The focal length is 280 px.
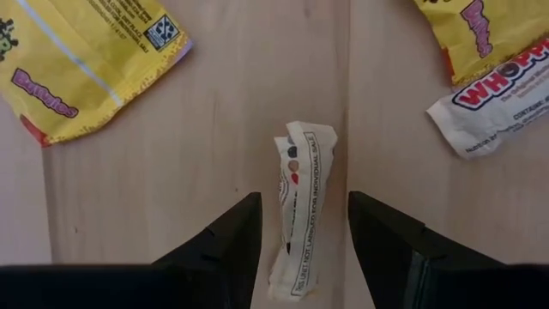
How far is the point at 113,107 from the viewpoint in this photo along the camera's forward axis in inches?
4.64

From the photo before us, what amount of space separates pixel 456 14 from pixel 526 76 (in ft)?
0.122

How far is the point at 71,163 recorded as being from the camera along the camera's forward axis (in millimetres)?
125

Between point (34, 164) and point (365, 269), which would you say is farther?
point (34, 164)

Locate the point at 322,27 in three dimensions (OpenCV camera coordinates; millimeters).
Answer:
(20, -55, 118)

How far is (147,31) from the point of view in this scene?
4.44 inches

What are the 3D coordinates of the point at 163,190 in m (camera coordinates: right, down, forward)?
(-0.051, 0.015, 0.126)

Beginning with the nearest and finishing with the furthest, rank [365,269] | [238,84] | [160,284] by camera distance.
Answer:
1. [160,284]
2. [365,269]
3. [238,84]

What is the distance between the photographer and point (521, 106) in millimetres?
107

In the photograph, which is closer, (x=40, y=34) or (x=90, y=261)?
(x=40, y=34)

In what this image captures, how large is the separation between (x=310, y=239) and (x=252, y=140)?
49 mm

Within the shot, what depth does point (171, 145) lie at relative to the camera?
124 millimetres

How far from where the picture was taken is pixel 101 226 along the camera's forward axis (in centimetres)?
12.8

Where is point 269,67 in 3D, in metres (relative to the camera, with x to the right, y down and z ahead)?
(-0.003, -0.039, 0.120)

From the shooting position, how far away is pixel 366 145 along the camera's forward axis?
12.4 centimetres

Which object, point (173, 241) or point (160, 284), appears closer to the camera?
point (160, 284)

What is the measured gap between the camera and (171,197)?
0.126m

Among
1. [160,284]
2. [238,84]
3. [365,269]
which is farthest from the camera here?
[238,84]

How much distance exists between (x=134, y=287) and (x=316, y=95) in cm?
10.3

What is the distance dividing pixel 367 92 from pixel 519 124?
60 millimetres

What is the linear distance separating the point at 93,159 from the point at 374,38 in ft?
0.445

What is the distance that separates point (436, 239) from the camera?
2.61 inches

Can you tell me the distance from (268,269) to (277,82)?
0.086m
